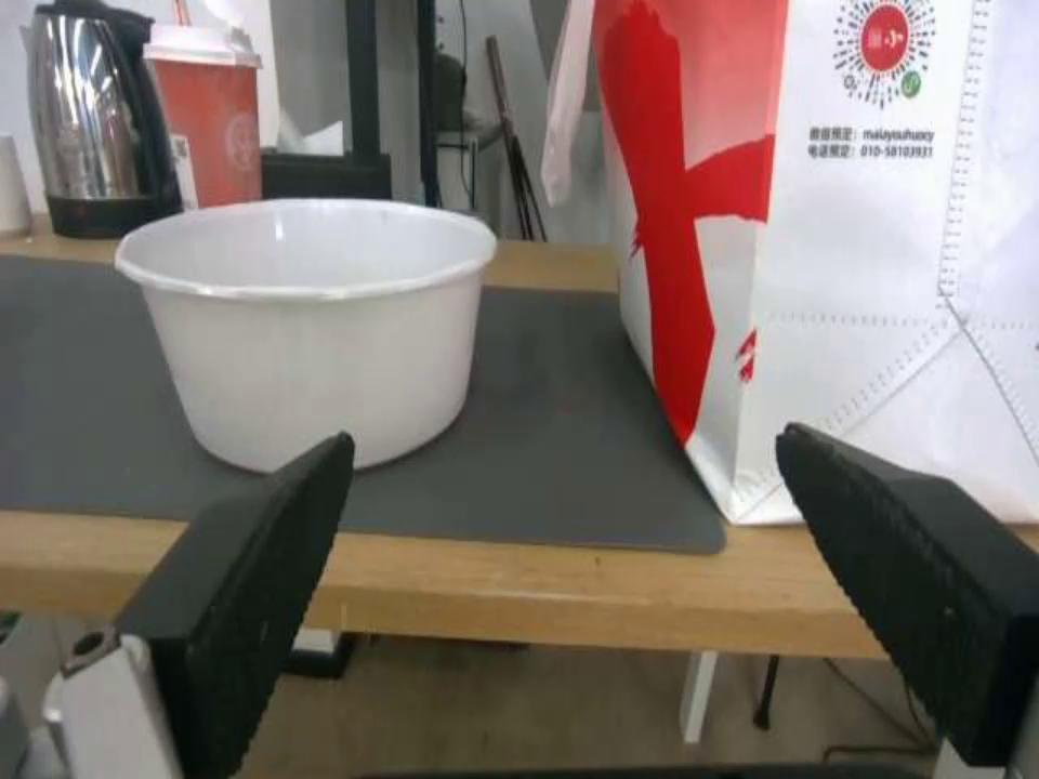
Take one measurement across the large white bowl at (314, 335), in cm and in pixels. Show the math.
Actual span ≈ 18.1 cm
Edges: (158, 335), (474, 335)
Span in the image = 474 - 158 = 316 px
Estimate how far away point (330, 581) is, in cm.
25.3
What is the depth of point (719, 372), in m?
0.296
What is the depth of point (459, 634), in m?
0.259
